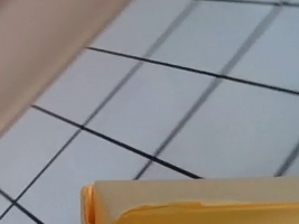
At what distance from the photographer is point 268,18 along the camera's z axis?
443mm

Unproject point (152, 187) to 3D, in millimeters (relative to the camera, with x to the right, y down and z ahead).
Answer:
(1, 16, 95)

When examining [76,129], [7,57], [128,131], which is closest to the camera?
[128,131]

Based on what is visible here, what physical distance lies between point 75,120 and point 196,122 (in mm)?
135

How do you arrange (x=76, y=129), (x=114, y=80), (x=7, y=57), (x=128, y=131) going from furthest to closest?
(x=7, y=57), (x=114, y=80), (x=76, y=129), (x=128, y=131)

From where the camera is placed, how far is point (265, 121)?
0.355m

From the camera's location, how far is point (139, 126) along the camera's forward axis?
408 millimetres

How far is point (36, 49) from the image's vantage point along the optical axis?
535 mm

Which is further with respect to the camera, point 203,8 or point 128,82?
point 203,8

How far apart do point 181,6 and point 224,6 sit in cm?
5.5

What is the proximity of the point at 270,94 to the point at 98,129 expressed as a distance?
0.159 m

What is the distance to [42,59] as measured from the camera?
0.542m

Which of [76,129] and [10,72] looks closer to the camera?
[76,129]

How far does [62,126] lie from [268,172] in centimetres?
22.0

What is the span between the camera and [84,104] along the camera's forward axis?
1.529 feet

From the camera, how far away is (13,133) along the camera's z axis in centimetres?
48.1

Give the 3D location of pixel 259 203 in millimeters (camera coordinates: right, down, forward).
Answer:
(22, 19, 93)

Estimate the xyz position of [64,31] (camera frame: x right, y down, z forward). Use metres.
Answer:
(-0.107, -0.100, 0.556)

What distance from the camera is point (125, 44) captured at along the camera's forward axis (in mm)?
513

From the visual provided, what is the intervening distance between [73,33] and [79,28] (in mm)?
11

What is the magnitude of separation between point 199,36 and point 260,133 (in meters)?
0.154

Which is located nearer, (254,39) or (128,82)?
(254,39)

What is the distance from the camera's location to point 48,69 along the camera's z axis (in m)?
0.543
